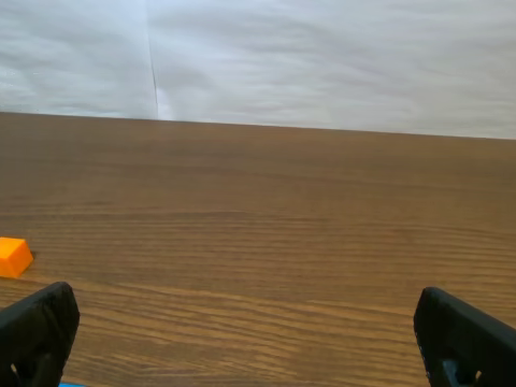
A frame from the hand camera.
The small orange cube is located 310 millimetres from the end effector's fingertips.
